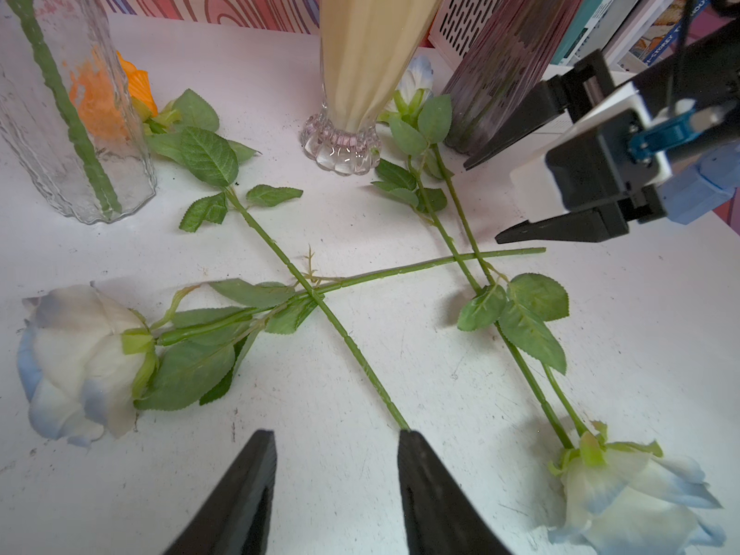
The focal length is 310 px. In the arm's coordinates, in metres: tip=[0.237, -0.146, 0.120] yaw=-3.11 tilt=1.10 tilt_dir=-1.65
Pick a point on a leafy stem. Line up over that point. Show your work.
Leafy stem: pixel (316, 295)
Spot straight below the gripper: (293, 476)
Offset right in the picture: about 0.008 m
Offset up in the picture: about 0.111 m
Picture right, in the arm's axes = (cos(yaw), sin(yaw)) = (cos(-3.11), sin(-3.11)) = (-1.000, -0.032)
Picture up, in the arm's axes = (-sin(yaw), cos(yaw)) = (0.032, -1.000)
Move = offset right * picture right + offset up * picture up = 0.008 * (-1.000, -0.032) + 0.111 * (0.032, -1.000) = (-0.004, -0.111) m
Goal = tip + move = (0.237, -0.146) + (-0.004, -0.111) = (0.233, -0.257) m
Distance to move = sqrt((-0.004)^2 + (-0.111)^2) = 0.111 m
Lined up already (within 0.02 m)? 0.111 >= 0.02, so no
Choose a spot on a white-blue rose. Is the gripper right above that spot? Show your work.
White-blue rose: pixel (78, 373)
Spot straight below the gripper: (293, 476)
Offset right in the picture: about -0.106 m
Offset up in the picture: about 0.032 m
Picture right, in the arm's axes = (cos(yaw), sin(yaw)) = (cos(-3.11), sin(-3.11)) = (-1.000, -0.032)
Picture up, in the arm's axes = (-sin(yaw), cos(yaw)) = (0.032, -1.000)
Move = offset right * picture right + offset up * picture up = -0.106 * (-1.000, -0.032) + 0.032 * (0.032, -1.000) = (0.107, -0.029) m
Goal = tip + move = (0.237, -0.146) + (0.107, -0.029) = (0.344, -0.175) m
Distance to move = sqrt(0.107^2 + (-0.029)^2) = 0.111 m
Lined up (within 0.02 m)? 0.111 >= 0.02, so no
